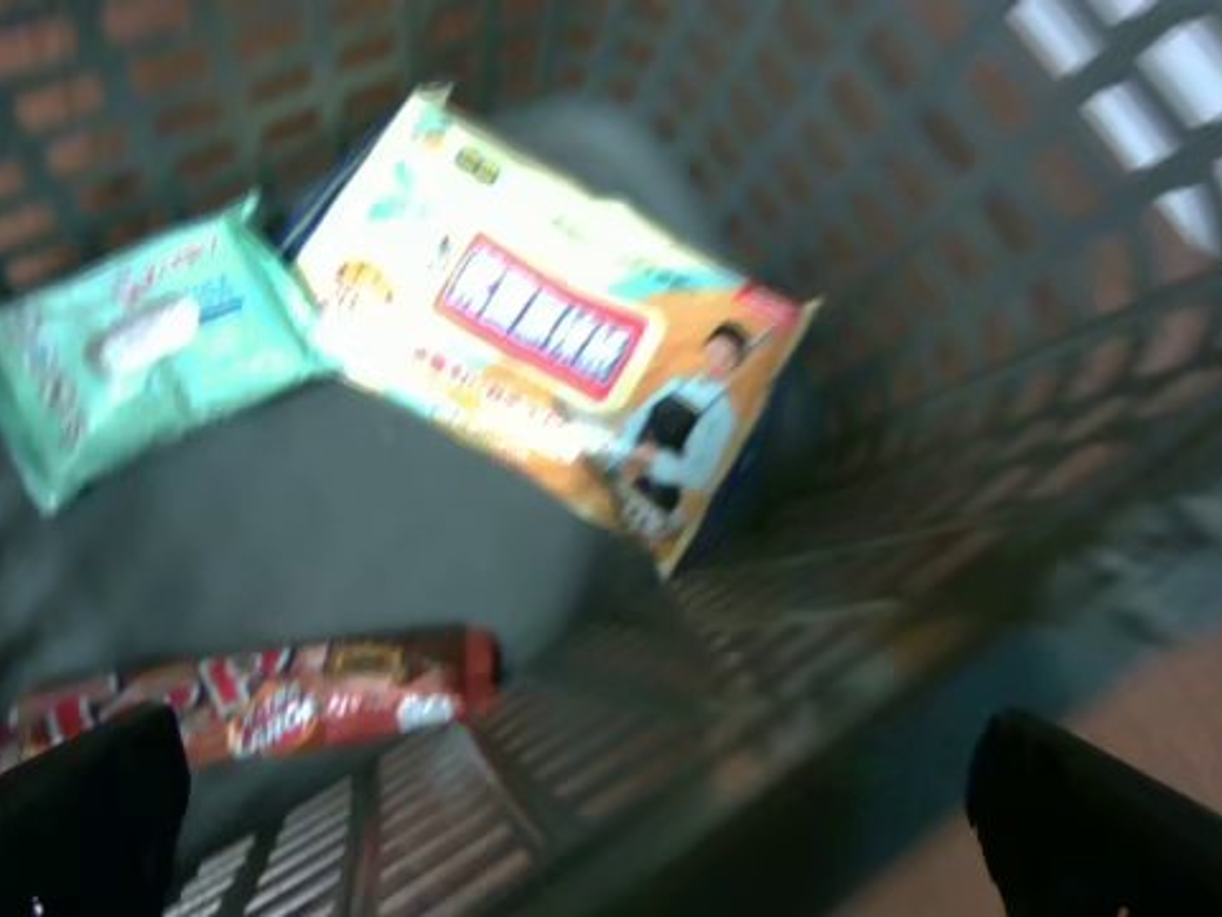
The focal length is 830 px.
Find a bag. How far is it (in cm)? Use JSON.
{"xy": [525, 314], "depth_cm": 34.9}
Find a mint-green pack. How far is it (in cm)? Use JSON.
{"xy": [156, 342], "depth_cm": 31.8}
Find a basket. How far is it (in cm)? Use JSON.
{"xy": [1057, 179], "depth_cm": 25.7}
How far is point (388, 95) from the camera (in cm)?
36.2
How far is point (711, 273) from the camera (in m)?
0.355
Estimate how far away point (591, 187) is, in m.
0.410
